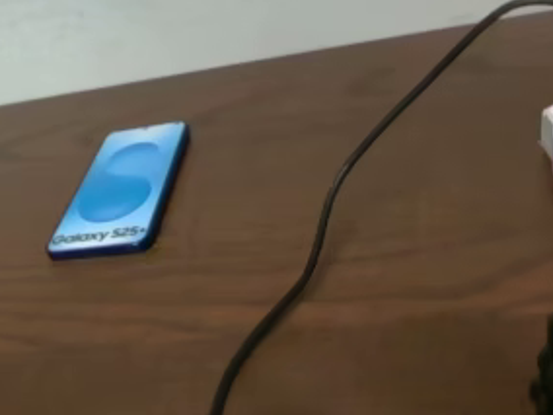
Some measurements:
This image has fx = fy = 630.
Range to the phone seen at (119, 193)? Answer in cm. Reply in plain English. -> The phone seen at (119, 193) is at a depth of 43.8 centimetres.
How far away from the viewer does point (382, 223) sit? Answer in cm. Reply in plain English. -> Point (382, 223) has a depth from the camera of 37.8 centimetres.
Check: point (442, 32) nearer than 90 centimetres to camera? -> Yes.
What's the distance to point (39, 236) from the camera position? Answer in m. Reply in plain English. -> Looking through the camera, point (39, 236) is about 0.433 metres away.
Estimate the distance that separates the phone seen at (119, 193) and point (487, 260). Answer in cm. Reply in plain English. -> The straight-line distance between the phone seen at (119, 193) and point (487, 260) is 24.1 centimetres.
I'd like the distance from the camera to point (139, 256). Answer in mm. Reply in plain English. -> Point (139, 256) is at a depth of 394 millimetres.
